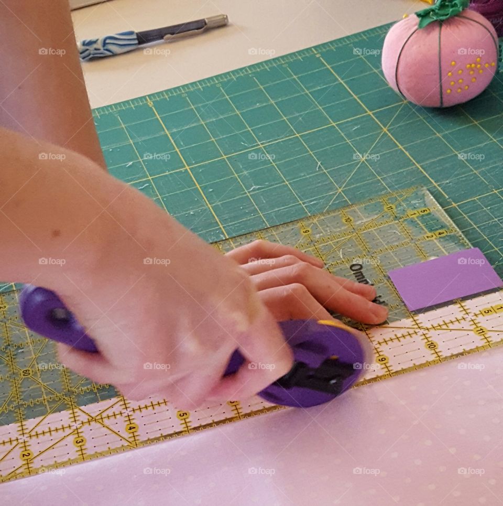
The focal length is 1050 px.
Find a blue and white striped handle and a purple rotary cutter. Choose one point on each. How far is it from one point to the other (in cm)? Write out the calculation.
Blue and white striped handle: pixel (108, 45), depth ≈ 75.6 cm
Purple rotary cutter: pixel (305, 337), depth ≈ 49.2 cm
Gap across the image ≈ 22.9 cm
Depth gap = 75.6 - 49.2 = 26.4 cm
Distance = √(gap across the image² + depth gap²) = √(22.9² + 26.4²) = 34.9 cm
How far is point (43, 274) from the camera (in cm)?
38.7
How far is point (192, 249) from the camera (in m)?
0.39
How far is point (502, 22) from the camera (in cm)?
68.8
